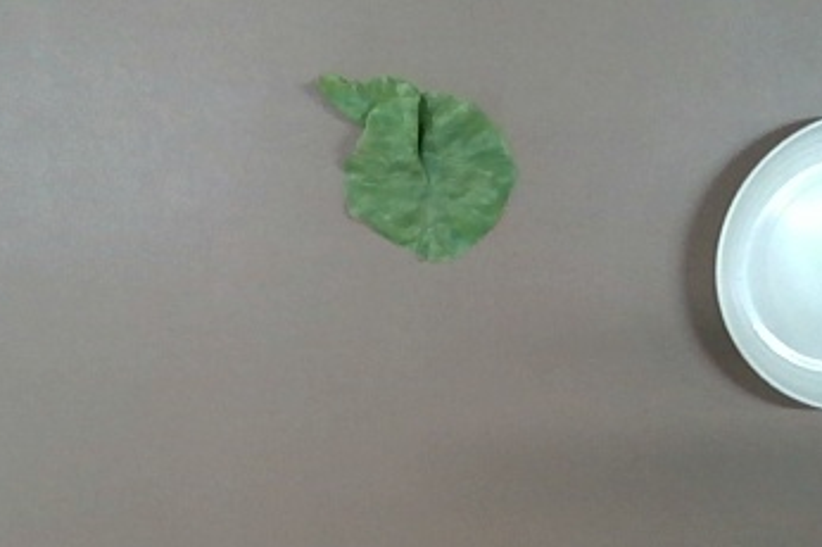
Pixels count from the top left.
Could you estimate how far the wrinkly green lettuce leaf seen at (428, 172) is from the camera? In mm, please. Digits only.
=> 612
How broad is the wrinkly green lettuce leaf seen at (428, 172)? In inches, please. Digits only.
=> 4.1
